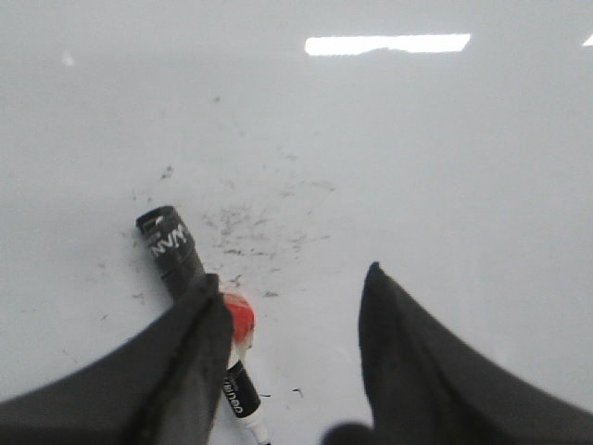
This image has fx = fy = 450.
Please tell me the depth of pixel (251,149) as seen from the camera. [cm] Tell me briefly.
I'd estimate 22.3 cm.
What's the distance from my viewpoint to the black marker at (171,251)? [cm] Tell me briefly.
About 20.7 cm.
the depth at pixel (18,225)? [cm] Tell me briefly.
Close to 22.7 cm.
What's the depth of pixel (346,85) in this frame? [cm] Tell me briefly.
Roughly 21.7 cm from the viewpoint.
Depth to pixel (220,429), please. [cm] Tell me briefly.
It's roughly 26.5 cm from the lens.
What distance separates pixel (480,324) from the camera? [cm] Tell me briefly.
Pixel (480,324) sits about 25.6 cm away.
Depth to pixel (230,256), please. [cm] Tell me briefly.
Depth: 23.8 cm.
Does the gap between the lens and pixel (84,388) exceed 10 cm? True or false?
false
